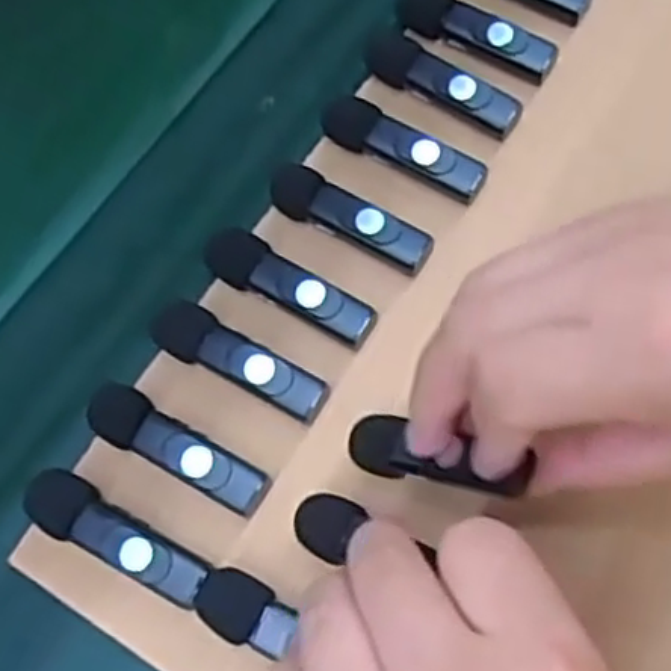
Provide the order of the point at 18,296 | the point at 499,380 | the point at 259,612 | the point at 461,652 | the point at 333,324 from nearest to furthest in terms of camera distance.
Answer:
the point at 461,652 < the point at 499,380 < the point at 259,612 < the point at 333,324 < the point at 18,296

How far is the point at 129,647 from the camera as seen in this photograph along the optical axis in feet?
1.007

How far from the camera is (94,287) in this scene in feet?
1.198

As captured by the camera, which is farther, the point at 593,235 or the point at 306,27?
the point at 306,27

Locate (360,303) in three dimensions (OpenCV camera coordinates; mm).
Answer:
(9, -11, 330)

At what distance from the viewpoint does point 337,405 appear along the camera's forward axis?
32.5cm

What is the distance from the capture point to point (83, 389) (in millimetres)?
342

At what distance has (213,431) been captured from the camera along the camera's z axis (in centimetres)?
32.7

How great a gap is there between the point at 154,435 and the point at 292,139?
12.7 cm

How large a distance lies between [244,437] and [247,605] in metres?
0.056

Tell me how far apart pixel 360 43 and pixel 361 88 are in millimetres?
21

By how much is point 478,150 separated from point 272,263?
0.090 metres

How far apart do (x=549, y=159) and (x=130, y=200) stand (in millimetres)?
163

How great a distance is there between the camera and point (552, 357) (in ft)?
0.751

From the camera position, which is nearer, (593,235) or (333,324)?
(593,235)

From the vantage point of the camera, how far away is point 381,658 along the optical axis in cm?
21.6

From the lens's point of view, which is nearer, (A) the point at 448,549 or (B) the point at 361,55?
(A) the point at 448,549

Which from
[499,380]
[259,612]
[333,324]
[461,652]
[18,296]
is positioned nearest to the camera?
[461,652]

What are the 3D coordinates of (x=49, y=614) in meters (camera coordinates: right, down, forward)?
(-0.090, 0.088, 0.314)

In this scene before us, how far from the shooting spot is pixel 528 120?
0.361m

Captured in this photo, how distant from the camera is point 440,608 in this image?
0.721ft

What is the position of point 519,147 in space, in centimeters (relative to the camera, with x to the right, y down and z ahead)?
(6.9, -7.1, 35.5)

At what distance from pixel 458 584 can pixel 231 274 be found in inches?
6.16
